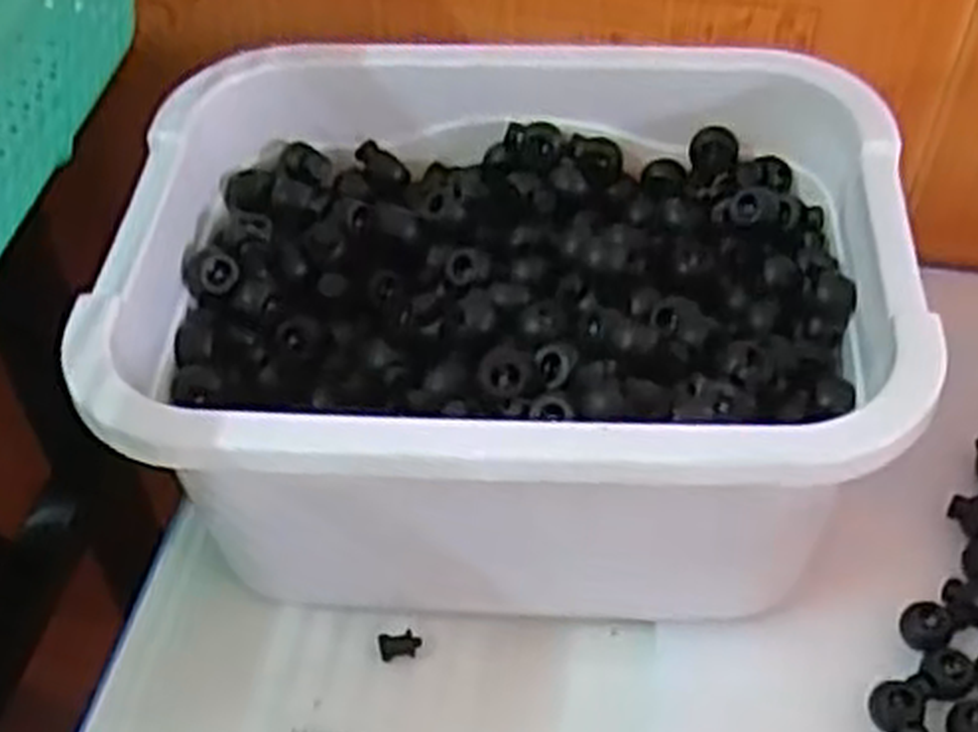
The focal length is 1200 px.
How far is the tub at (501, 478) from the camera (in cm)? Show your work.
Edge pixels: (62, 334), (947, 334)
True span ≈ 31.5 cm
Apparent span = 947 - 62 = 885 px
Depth = focal length * true span / apparent span = 1200 * 31.5 / 885 = 42.7 cm
